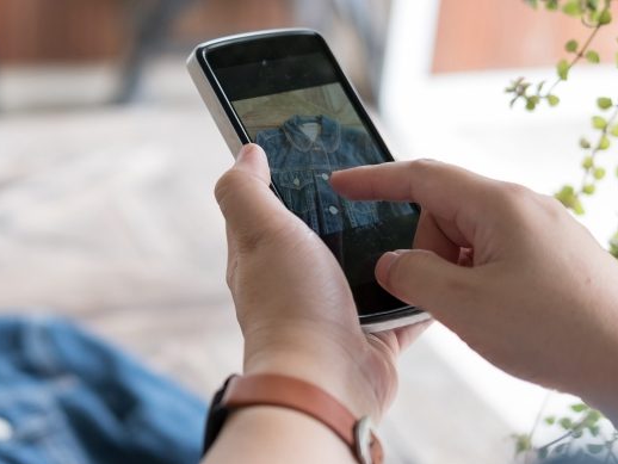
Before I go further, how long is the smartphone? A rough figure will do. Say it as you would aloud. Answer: thirteen centimetres
